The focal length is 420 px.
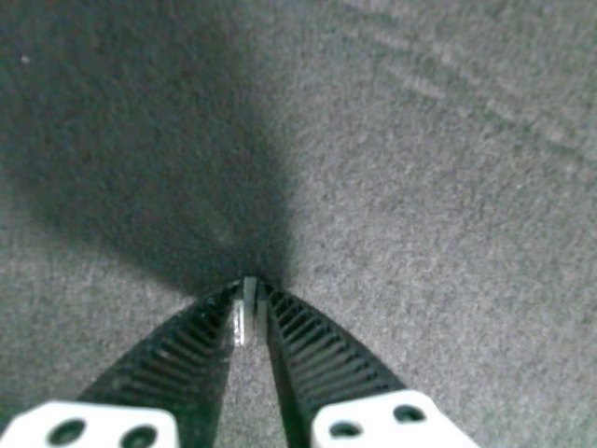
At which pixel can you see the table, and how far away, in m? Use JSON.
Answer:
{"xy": [466, 187], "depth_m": 0.141}

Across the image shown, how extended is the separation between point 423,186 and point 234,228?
6.4cm

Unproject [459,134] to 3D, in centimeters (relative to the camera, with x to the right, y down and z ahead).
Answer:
(5.5, -2.7, 13.7)

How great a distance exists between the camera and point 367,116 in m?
0.14

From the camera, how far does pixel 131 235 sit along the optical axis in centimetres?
14.2

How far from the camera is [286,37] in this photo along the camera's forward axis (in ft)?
0.42

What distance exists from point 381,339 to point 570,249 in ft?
0.23

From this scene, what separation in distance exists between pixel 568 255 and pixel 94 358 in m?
0.17

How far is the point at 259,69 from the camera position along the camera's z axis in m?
0.13

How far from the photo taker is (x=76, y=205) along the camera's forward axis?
139mm

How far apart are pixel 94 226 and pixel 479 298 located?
5.30 inches

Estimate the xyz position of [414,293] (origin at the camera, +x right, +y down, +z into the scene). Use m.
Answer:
(0.044, 0.026, 0.150)

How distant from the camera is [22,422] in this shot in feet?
0.23

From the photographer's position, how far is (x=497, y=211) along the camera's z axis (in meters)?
0.14

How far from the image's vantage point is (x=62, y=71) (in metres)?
0.13
